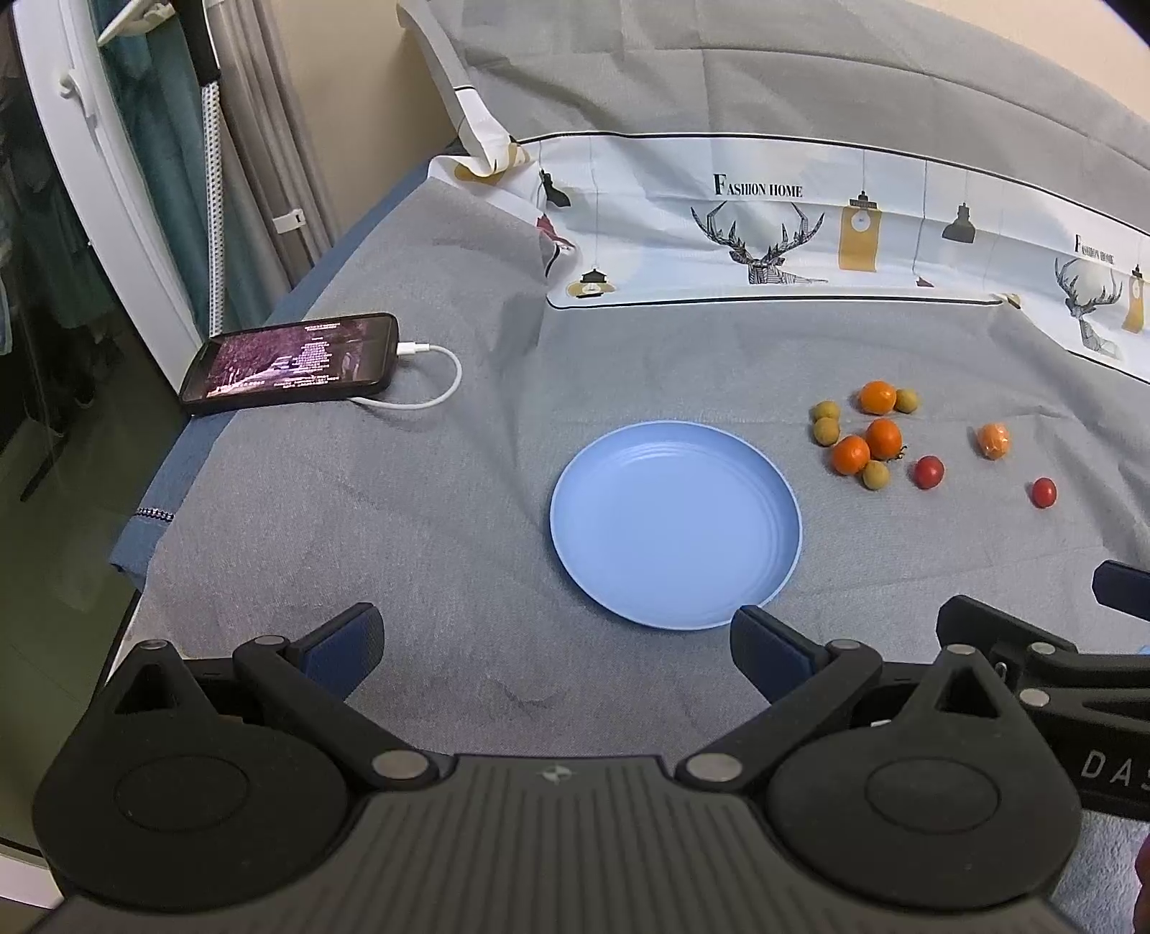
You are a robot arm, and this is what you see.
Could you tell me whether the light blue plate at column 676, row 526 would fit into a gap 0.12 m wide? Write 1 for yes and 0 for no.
0

